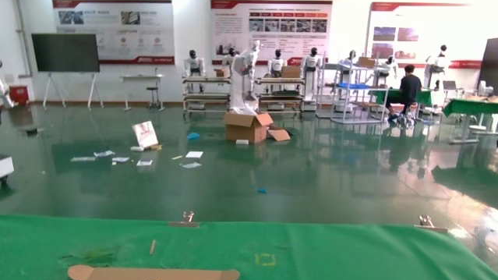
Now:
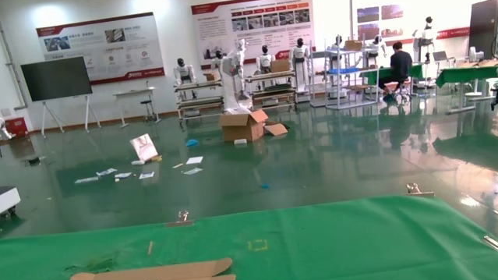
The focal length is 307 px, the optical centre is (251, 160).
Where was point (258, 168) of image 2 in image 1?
[256, 171]
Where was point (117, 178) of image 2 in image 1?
[114, 162]
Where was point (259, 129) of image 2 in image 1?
[262, 132]
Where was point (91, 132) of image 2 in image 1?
[93, 111]
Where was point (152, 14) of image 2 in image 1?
[170, 2]
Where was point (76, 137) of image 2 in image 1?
[77, 114]
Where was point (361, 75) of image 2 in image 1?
[369, 92]
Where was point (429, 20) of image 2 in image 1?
[443, 48]
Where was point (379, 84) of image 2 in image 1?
[386, 104]
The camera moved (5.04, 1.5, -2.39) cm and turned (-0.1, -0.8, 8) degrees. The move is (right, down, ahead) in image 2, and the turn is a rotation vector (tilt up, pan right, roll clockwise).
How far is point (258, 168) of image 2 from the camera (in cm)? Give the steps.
Match in image 1: (256, 171)
Lens distortion: small
With the camera's turn undone = (256, 171) rotated by (0.1, 0.8, -8) degrees = (262, 169)
Disparity in x = 262 - 258 = 4 px, too small to triangulate
Depth by eye ~ 351.2 cm
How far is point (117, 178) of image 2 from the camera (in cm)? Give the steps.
Match in image 1: (114, 162)
Lens distortion: small
With the camera's turn undone = (114, 162) rotated by (0.1, 0.8, -8) degrees = (121, 180)
Disparity in x = 121 - 117 = 4 px, too small to triangulate
Depth by eye ~ 360.5 cm
